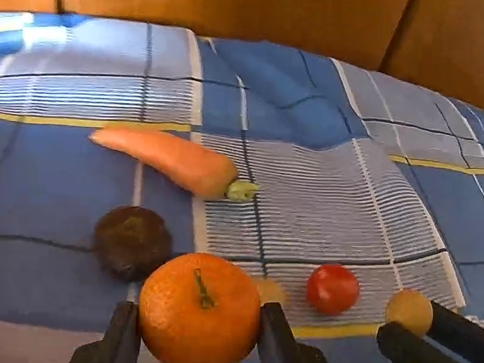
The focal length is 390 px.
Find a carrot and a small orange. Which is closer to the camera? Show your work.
Carrot: pixel (201, 170), depth ≈ 23.5 cm
Small orange: pixel (198, 301), depth ≈ 10.7 cm
Compare the depths: 10.7 < 23.5
Closer: small orange
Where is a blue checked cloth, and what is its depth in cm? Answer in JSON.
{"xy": [380, 176], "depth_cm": 27.2}
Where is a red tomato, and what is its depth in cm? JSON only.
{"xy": [331, 290], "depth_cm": 19.8}
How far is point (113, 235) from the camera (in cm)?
19.8
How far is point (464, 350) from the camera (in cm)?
14.9
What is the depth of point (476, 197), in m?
0.303
